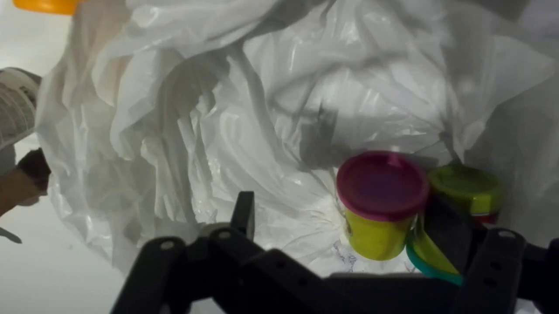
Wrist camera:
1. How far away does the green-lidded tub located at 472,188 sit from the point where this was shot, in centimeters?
17.6 centimeters
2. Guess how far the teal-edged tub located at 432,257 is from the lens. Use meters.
0.187 meters
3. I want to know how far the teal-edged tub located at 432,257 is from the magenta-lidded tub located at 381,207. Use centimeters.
4.8 centimeters
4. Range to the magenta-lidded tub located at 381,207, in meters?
0.175 meters
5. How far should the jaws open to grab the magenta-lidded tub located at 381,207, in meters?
0.047 meters
